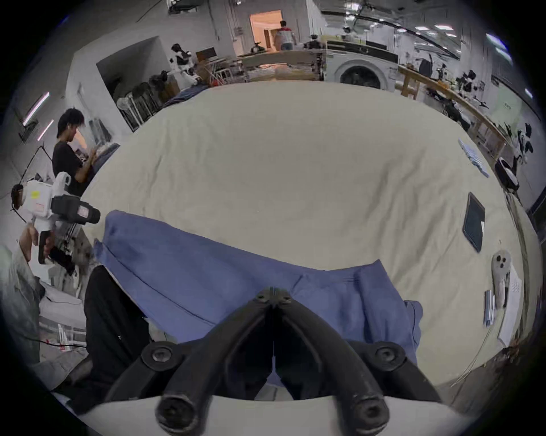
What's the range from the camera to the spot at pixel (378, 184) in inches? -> 10.3
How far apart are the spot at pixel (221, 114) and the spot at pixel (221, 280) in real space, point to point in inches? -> 23.1
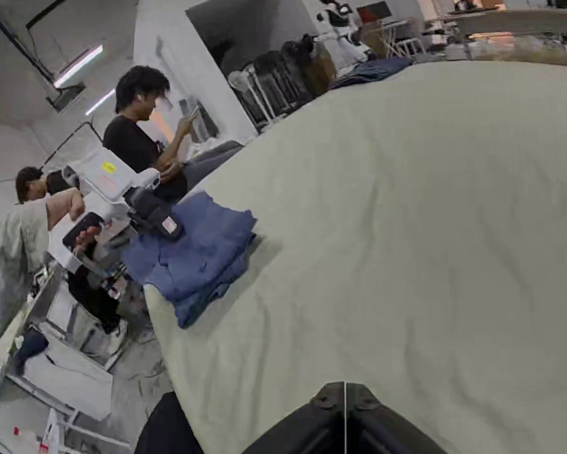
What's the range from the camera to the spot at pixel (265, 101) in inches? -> 167.6
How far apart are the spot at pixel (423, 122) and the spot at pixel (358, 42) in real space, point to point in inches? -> 145.4
